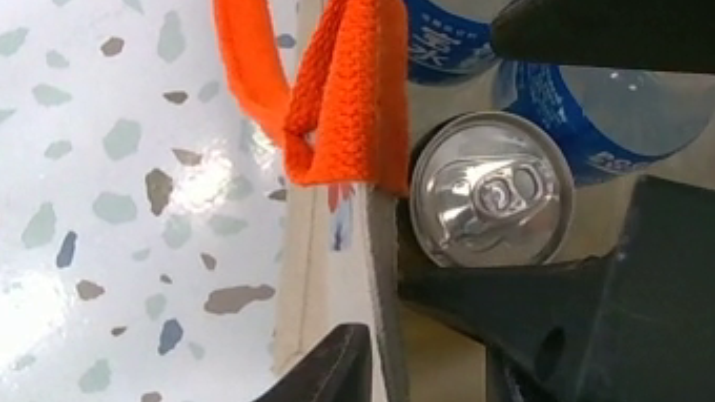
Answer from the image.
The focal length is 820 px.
- Check whether the end effector's approach axis comes within 0.03m of the silver can at (493, 190).
- No.
- In 3D, how far are the fingertips from the beverage bottle at (615, 121)? Roughly is fine.
- Around 0.13m to the beverage bottle at (615, 121).
